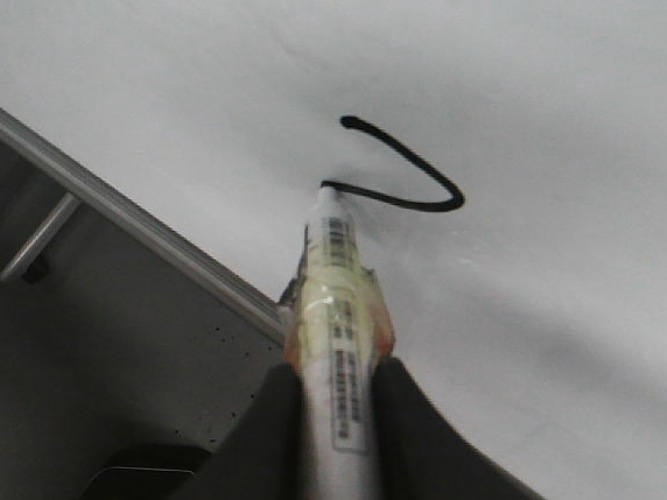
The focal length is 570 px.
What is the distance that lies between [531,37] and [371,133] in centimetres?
5.0

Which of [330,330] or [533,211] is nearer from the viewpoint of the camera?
[330,330]

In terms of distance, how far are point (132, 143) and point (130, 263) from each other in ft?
3.208

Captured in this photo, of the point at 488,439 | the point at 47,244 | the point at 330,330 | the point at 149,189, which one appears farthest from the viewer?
the point at 47,244

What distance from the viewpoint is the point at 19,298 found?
1147 millimetres

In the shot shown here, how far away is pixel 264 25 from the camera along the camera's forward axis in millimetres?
155

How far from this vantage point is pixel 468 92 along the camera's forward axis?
0.133m

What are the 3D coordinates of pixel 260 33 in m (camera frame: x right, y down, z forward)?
(-0.020, -0.059, 0.157)

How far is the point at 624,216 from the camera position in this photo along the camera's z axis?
5.10 inches

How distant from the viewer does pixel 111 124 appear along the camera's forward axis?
21.9 cm

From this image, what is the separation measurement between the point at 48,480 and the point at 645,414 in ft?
3.770

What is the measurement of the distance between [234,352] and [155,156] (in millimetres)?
902

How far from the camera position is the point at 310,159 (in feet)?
0.570

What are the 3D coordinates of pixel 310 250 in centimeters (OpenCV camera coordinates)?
(-0.6, 0.0, 13.9)

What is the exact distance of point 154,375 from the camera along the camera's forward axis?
1089 millimetres

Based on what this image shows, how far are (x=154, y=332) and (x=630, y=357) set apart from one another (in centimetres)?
105.2

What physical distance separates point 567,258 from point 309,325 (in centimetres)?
7.1

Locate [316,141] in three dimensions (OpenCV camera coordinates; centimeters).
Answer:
(-0.5, -3.2, 16.9)

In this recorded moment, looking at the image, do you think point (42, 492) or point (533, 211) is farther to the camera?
point (42, 492)

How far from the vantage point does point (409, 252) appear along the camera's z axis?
0.571 ft

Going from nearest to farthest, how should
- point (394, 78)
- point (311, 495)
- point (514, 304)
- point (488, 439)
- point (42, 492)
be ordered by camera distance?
1. point (311, 495)
2. point (394, 78)
3. point (514, 304)
4. point (488, 439)
5. point (42, 492)

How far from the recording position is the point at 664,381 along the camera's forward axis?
0.150 m

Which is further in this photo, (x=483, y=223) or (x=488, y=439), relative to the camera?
(x=488, y=439)
